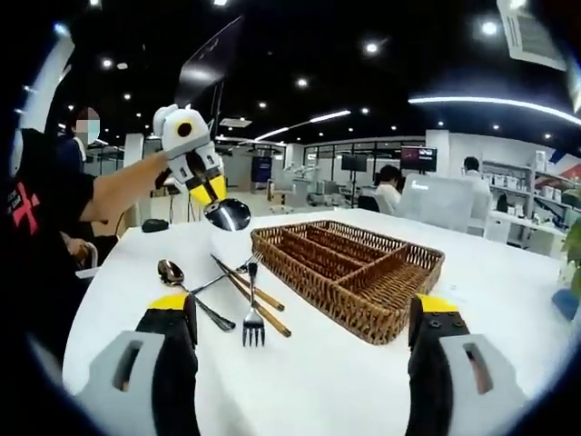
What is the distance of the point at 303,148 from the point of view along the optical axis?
18.736 feet

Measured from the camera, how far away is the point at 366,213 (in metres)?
0.99

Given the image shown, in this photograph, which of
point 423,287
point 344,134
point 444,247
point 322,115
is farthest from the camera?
point 344,134

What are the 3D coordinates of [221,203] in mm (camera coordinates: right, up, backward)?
(-83, 7, -190)

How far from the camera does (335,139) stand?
544.6cm

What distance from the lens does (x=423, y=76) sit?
2.11m

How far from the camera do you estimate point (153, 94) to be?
8.581ft

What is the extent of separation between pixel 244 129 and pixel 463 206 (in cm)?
602.4

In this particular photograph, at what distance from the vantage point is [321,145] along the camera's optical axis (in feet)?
18.48

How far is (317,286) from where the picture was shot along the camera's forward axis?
243mm

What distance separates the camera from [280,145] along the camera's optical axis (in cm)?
564.7

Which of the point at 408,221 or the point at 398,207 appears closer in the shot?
the point at 408,221

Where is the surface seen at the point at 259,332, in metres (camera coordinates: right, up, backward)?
(-0.050, -0.149, -0.196)

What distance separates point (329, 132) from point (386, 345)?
5910 millimetres

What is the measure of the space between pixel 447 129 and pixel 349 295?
5711 mm

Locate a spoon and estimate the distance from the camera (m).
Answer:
(226, 214), 0.174 m

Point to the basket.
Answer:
(349, 272)

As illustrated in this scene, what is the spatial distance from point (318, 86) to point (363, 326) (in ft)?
13.36

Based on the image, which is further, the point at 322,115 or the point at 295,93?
the point at 322,115
